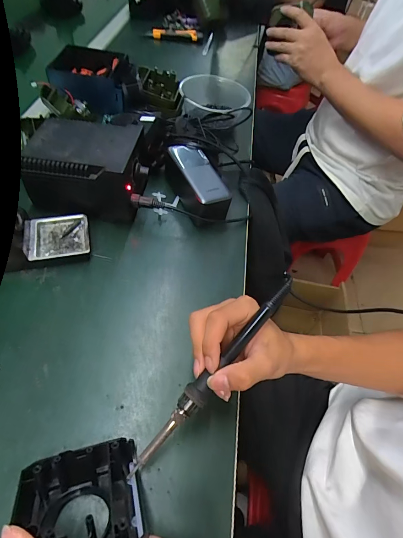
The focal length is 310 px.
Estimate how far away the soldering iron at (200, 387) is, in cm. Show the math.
Opposite edges: (286, 277), (138, 471)
Actual size parallel to the image plane ≈ 21.9 cm
Size in pixels = √((286 − 138)² + (471 − 277)²) = 244 px
Distance = focal length × actual size ÷ size in pixels = 310 × 21.9 ÷ 244 = 27.8 cm
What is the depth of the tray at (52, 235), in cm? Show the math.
Opposite edges: (22, 241), (89, 235)
Actual size parallel to the image plane ≈ 8.8 cm
Size in pixels = √((89 − 22)² + (241 − 235)²) = 67 px
Distance = focal length × actual size ÷ size in pixels = 310 × 8.8 ÷ 67 = 40.7 cm
